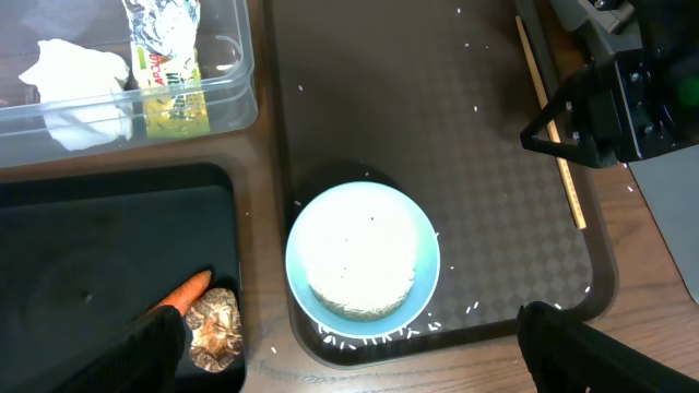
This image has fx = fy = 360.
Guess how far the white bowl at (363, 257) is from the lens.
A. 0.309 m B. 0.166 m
A
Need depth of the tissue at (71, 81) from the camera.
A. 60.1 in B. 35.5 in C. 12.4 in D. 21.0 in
C
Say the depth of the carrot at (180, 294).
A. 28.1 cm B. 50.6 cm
A
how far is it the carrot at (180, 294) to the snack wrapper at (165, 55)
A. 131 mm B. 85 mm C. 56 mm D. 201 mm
D
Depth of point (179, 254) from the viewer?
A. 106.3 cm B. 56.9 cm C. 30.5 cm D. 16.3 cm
C
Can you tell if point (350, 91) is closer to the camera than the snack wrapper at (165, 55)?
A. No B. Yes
A
